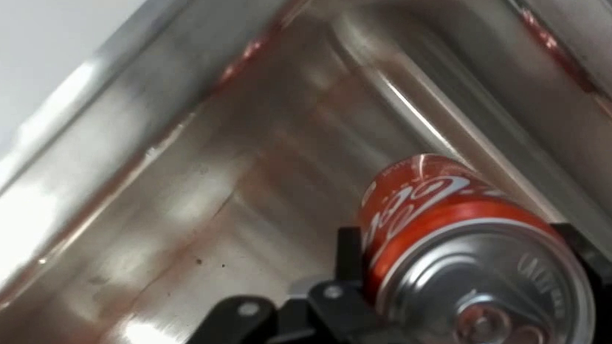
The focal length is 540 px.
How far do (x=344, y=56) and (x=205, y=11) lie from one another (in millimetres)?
109

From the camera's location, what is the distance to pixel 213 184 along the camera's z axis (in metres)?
0.292

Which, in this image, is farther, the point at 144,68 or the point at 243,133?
the point at 243,133

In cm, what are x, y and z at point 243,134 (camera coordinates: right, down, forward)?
(-3.2, -1.9, 28.8)

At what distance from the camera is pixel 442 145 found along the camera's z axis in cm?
28.5

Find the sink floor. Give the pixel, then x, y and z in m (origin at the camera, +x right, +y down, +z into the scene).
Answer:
[234,210], at (-0.038, 0.021, 0.295)

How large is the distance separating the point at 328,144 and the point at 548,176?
0.119 meters

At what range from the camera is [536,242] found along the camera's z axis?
13.3 cm

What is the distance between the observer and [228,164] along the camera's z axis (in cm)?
29.1

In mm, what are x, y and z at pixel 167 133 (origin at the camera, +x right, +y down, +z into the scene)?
(-46, -13, 189)

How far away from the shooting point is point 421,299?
0.136 meters

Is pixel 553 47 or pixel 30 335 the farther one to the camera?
pixel 30 335

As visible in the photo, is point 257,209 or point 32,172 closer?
point 32,172

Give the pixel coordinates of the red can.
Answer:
(484, 284)

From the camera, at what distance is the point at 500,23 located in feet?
0.653

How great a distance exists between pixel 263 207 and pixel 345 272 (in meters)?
0.161

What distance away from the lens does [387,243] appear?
0.143 meters

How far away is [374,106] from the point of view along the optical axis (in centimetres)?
28.7
